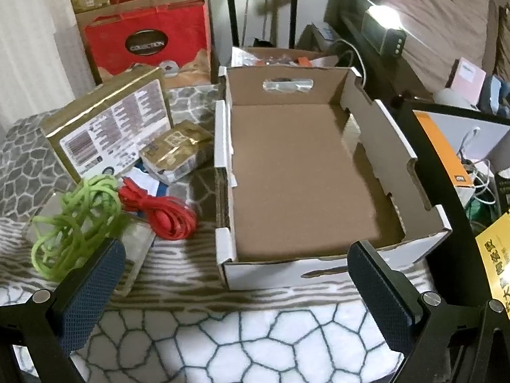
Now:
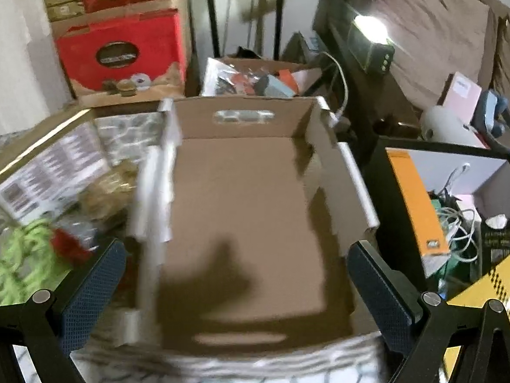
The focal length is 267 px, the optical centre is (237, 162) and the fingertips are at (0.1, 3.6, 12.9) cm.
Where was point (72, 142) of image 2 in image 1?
[142, 98]
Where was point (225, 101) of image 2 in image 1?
[272, 70]
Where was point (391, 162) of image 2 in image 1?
[418, 119]
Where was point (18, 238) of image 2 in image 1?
[84, 188]
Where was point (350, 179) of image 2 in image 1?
[390, 125]
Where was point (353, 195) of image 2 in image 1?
[393, 137]
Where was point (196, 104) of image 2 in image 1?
[245, 73]
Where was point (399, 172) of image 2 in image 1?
[425, 127]
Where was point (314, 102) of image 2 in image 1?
[348, 71]
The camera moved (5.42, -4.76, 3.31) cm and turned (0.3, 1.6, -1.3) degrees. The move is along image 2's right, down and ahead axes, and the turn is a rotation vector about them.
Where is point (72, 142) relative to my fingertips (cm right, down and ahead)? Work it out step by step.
Match in image 1: (142, 98)
Lens distortion: too large to triangulate
Estimated depth: about 21.6 cm
Right of the camera: about -15.5 cm
Down from the camera: about -1.8 cm
From the fingertips = (right, down, depth) - fingertips = (-15.5, -1.8, 21.6) - (0.1, 3.6, 12.9) = (-15.6, -5.4, 8.7) cm
Between the fingers? no
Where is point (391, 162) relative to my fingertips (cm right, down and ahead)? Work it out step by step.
Match in image 1: (418, 119)
Lens distortion: too large to triangulate
Estimated depth: about 23.9 cm
Right of the camera: about 15.6 cm
Down from the camera: about 0.0 cm
From the fingertips = (right, down, depth) - fingertips = (15.6, 0.0, 23.9) - (0.1, 3.6, 12.9) = (15.5, -3.6, 11.0) cm
Between the fingers? no
